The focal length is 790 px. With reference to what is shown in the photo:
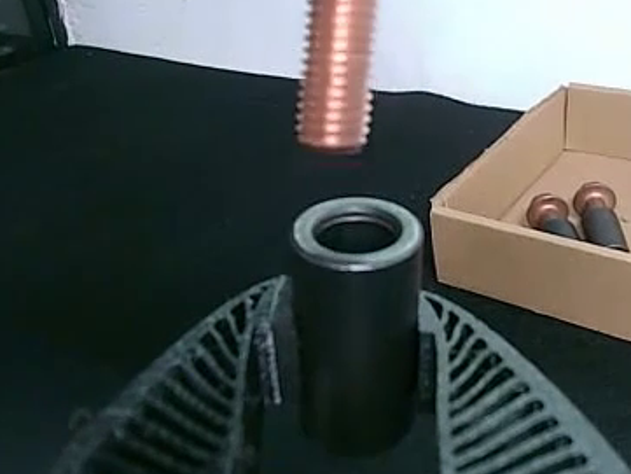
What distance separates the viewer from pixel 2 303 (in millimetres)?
398

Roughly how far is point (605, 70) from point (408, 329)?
397mm

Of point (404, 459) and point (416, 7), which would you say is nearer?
point (404, 459)

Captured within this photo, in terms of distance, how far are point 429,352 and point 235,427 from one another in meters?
0.03

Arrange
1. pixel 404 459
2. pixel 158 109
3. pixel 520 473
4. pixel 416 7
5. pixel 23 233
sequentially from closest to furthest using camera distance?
pixel 520 473 < pixel 404 459 < pixel 23 233 < pixel 416 7 < pixel 158 109

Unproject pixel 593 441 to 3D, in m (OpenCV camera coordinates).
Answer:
(0.032, 0.024, 0.091)

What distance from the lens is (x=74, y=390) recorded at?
0.34 meters

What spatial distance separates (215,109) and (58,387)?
28.7cm

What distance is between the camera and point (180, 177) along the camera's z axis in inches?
19.28

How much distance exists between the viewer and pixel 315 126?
9.9 centimetres

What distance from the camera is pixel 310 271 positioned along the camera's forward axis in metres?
0.11

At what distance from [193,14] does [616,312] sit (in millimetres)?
468

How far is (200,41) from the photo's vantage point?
669 millimetres

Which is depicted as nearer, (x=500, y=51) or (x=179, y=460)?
(x=179, y=460)

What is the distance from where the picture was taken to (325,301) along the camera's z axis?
113 mm

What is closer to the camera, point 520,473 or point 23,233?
point 520,473

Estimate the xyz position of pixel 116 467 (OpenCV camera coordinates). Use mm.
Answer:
(-22, 25, 91)

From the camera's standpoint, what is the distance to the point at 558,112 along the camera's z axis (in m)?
0.43

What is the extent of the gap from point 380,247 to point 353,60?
0.04 meters

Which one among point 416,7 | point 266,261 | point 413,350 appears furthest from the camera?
point 416,7

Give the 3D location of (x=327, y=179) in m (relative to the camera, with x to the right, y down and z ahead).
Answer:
(0.007, -0.034, 0.462)

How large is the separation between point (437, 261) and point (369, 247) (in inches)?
9.16

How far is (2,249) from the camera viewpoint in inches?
17.50
